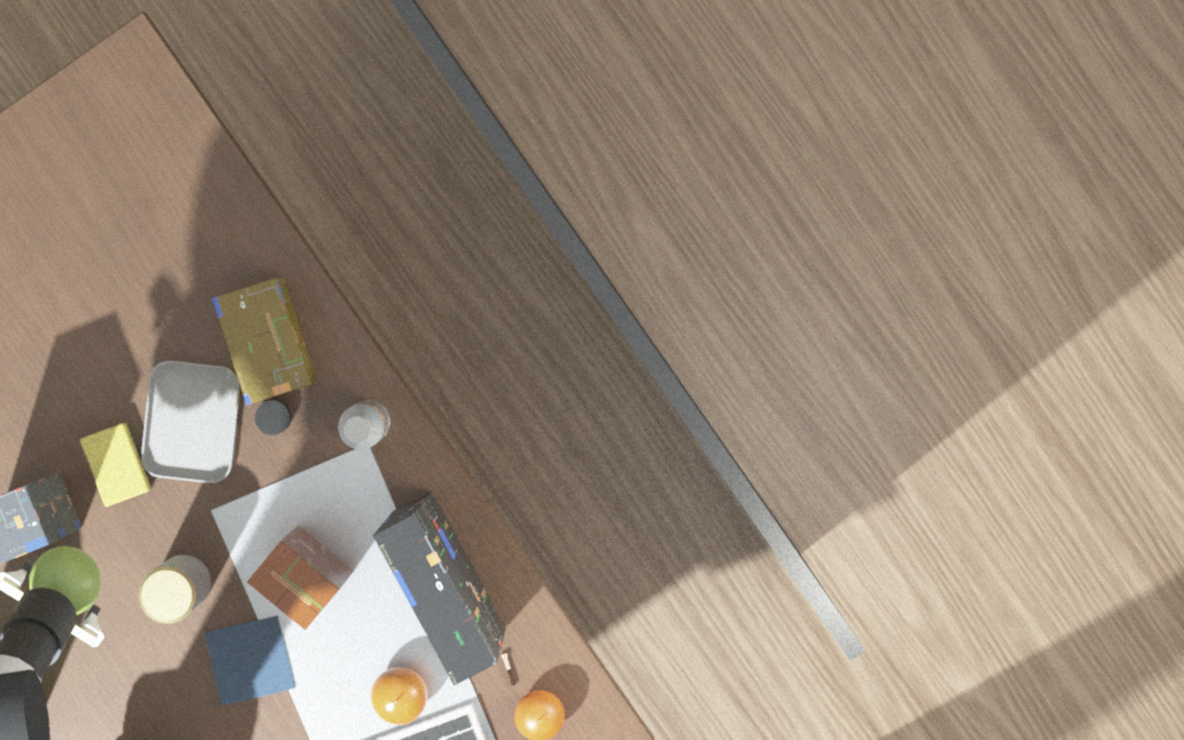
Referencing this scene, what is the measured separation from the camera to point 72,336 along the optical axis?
298.3 centimetres

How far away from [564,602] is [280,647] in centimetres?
74.5

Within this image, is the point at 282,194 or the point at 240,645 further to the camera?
the point at 282,194

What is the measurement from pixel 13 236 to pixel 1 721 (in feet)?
2.353

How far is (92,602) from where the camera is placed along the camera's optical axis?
2.753 meters

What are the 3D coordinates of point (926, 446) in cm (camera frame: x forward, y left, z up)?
(364.6, -48.9, -11.2)

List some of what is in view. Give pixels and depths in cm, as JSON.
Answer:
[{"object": "tray", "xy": [191, 422], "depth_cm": 298.4}, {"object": "box", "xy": [300, 576], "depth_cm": 282.8}]

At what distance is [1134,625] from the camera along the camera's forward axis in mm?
3657

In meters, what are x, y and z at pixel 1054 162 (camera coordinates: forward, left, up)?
(3.626, -0.673, 0.302)

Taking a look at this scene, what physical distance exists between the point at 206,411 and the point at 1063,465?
52.42 inches

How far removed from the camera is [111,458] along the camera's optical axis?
296.3cm

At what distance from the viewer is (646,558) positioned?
3655 millimetres

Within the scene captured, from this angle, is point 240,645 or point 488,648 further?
point 240,645

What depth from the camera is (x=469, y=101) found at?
2.732 m

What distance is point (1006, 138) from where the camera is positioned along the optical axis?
142.72 inches

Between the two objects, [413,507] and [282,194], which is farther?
[282,194]

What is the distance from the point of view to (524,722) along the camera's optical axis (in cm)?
295.2

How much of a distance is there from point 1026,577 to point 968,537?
10.3 centimetres
